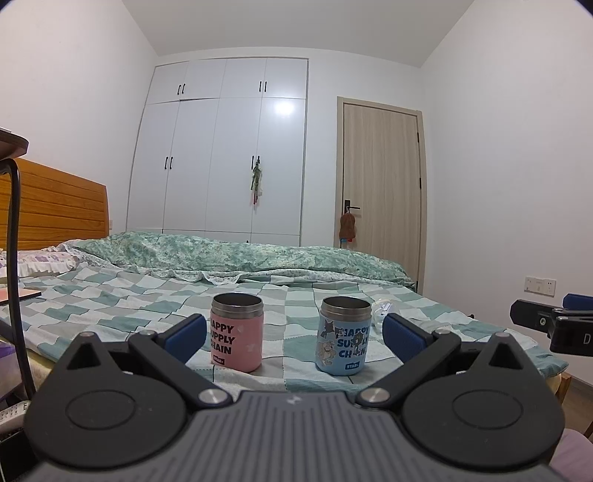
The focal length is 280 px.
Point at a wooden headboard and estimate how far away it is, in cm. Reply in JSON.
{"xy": [62, 206], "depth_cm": 131.2}
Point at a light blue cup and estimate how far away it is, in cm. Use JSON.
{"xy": [344, 320], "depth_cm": 37.3}
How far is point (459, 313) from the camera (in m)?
0.636
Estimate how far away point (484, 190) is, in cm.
164.5
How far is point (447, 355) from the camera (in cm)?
7.6
